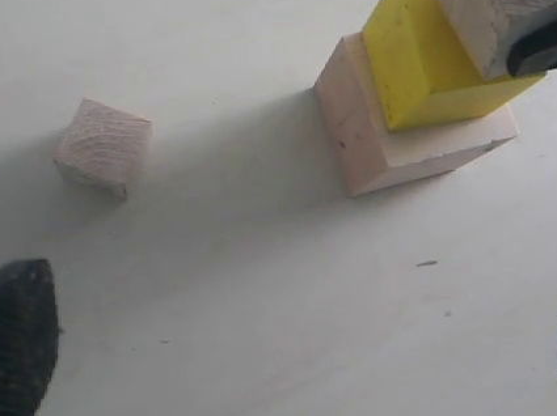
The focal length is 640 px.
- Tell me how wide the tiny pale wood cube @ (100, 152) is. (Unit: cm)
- roughly 4.2 cm
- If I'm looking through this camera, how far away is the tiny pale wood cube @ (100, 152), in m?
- roughly 0.344 m
